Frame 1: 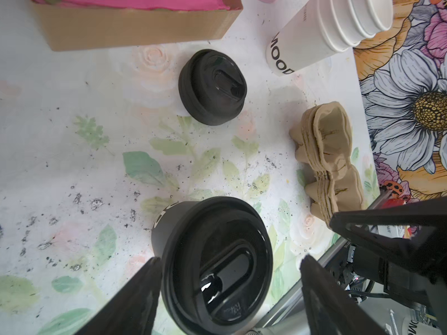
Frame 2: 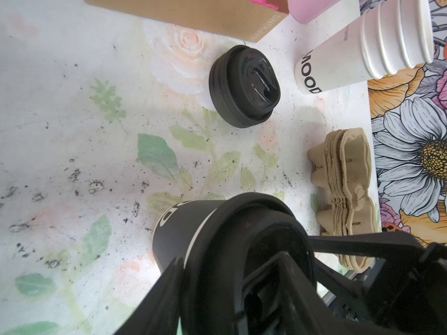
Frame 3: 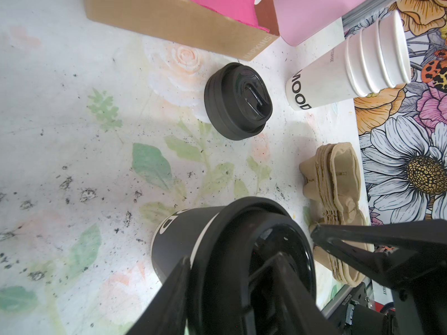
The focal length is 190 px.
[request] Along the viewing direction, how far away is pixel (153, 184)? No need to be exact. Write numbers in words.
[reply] nineteen centimetres
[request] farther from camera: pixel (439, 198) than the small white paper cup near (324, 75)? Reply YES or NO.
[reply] YES
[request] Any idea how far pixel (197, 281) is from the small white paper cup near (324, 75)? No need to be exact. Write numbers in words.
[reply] thirty-one centimetres
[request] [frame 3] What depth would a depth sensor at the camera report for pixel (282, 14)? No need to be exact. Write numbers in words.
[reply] thirty-three centimetres
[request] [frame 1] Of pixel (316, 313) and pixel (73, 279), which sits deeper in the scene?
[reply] pixel (73, 279)
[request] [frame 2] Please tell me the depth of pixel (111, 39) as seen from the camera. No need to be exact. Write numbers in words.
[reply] seventeen centimetres
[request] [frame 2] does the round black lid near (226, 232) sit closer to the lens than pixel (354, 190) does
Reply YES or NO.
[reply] YES
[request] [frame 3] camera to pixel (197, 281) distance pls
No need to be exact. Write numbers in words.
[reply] eight centimetres
